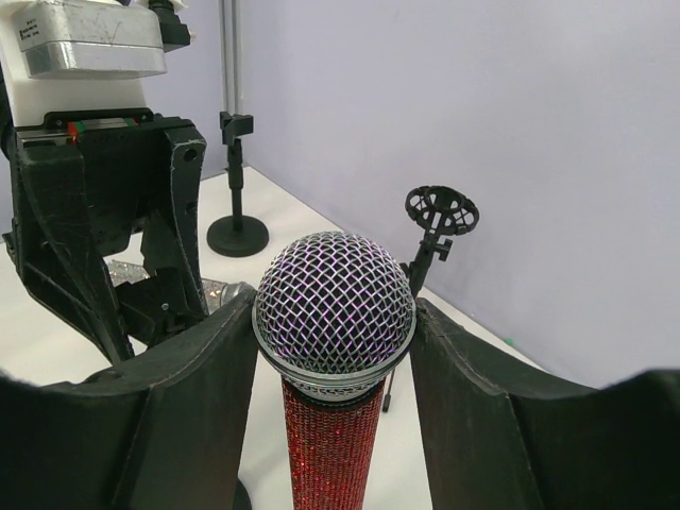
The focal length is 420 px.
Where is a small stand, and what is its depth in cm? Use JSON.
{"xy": [237, 234], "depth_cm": 73.8}
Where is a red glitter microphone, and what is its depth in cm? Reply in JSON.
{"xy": [334, 310], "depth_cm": 11.1}
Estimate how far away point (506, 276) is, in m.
0.62
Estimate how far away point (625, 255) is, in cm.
49.1
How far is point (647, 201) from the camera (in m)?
0.45
